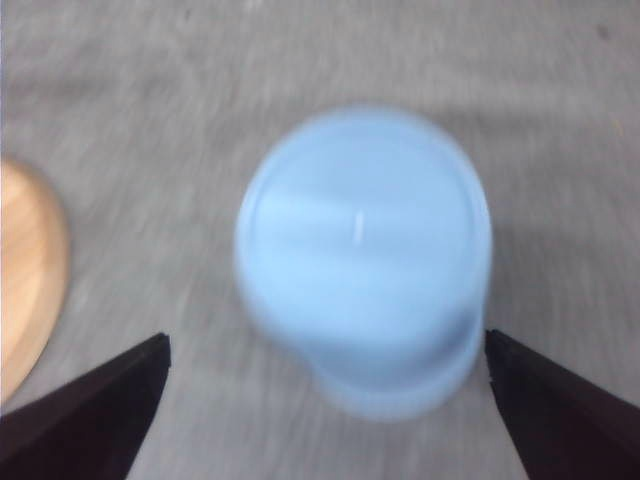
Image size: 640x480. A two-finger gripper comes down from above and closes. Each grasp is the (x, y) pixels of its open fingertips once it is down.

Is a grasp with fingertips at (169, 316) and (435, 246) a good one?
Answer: No

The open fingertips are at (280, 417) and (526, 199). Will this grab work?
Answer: Yes

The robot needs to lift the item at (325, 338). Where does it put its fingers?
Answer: [[237, 303], [513, 235]]

